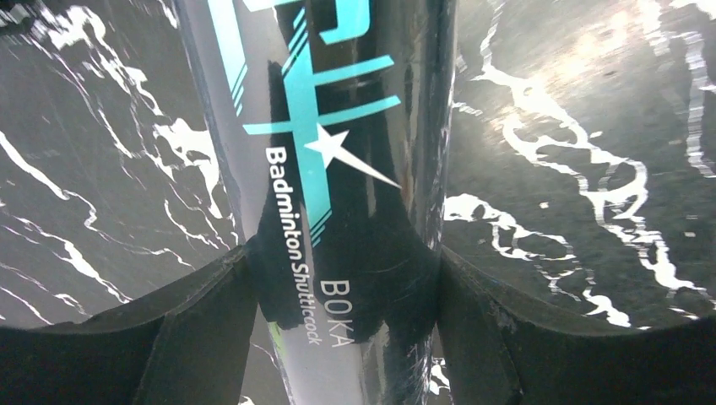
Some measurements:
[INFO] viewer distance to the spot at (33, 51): 19 cm
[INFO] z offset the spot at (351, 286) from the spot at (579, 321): 2 cm
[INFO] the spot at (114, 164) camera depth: 21 cm
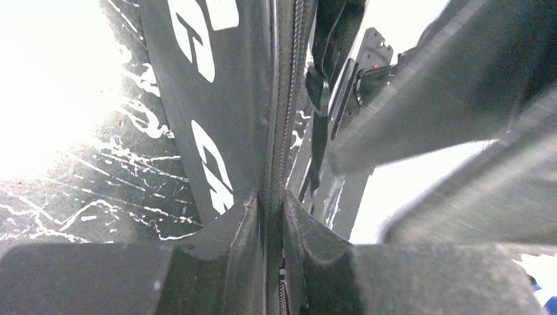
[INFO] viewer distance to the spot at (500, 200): 7 cm
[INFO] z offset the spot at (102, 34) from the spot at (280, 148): 14 cm
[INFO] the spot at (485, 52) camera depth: 9 cm
